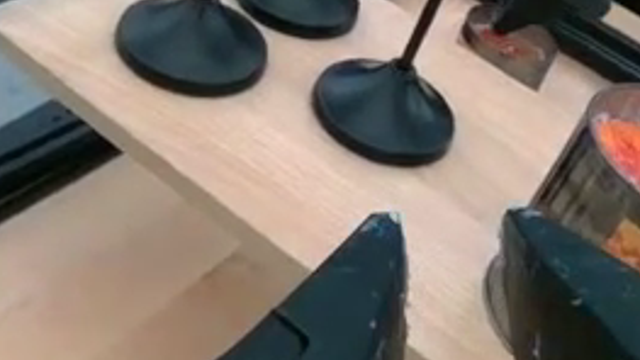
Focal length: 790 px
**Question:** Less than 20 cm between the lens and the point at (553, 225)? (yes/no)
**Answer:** yes

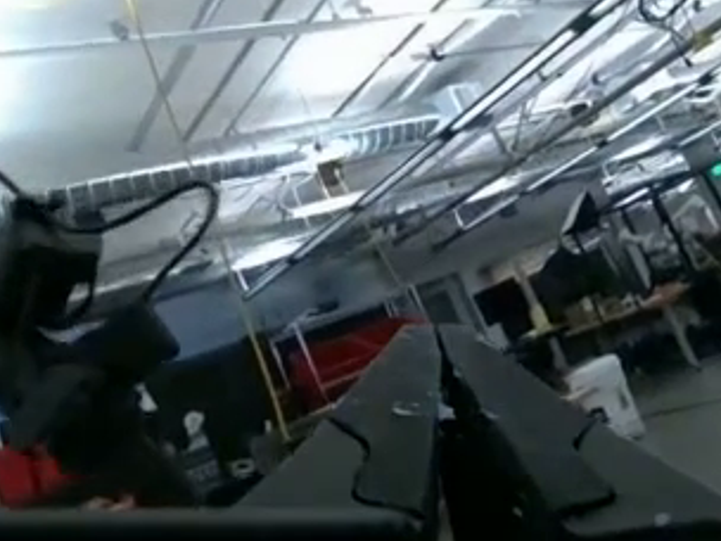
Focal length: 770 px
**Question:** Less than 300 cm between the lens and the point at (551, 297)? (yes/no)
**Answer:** no

